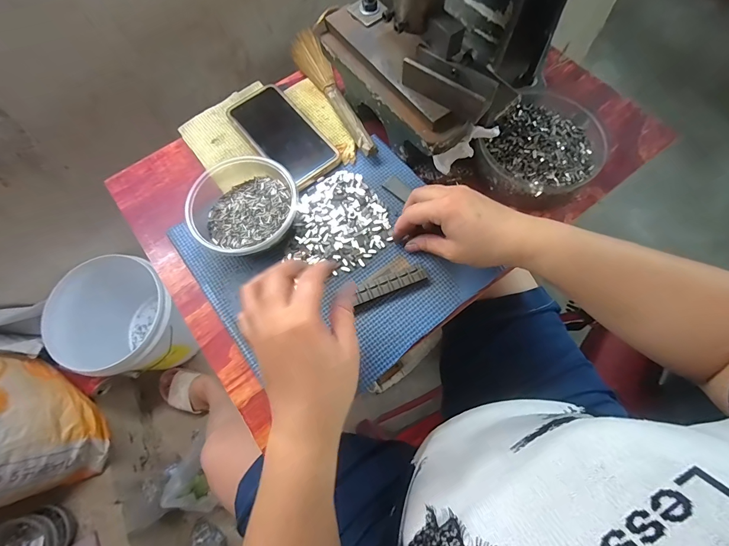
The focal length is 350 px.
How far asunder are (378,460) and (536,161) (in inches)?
19.04

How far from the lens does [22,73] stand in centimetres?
48.0

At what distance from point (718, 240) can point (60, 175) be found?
6.829ft

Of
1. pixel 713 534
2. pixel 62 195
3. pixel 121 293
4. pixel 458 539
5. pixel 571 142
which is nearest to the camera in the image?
pixel 713 534

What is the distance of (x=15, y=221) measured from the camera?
0.658m

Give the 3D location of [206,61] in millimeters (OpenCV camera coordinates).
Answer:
(-252, -339, 558)

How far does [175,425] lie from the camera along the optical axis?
3.164 feet

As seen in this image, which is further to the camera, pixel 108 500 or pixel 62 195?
pixel 108 500

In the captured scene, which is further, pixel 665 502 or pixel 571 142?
pixel 571 142

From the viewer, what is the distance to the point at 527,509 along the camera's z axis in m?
0.206

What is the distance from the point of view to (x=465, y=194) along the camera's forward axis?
0.319 metres

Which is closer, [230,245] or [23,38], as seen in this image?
[230,245]

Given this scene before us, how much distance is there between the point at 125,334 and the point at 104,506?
1.402 feet

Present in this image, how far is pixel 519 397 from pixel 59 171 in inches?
32.23

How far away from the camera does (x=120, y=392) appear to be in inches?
36.34

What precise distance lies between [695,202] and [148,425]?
2076mm

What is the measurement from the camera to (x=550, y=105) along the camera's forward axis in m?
0.424

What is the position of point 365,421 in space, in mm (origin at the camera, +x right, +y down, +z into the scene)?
(3, 443, 1040)

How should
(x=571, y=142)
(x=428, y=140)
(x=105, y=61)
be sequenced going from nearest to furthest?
(x=428, y=140) < (x=571, y=142) < (x=105, y=61)

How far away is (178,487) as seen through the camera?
824mm

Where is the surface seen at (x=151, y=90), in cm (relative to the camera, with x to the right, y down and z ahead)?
(-34.9, -30.0, 57.2)

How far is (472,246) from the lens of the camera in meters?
0.313

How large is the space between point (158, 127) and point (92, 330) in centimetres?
60.2
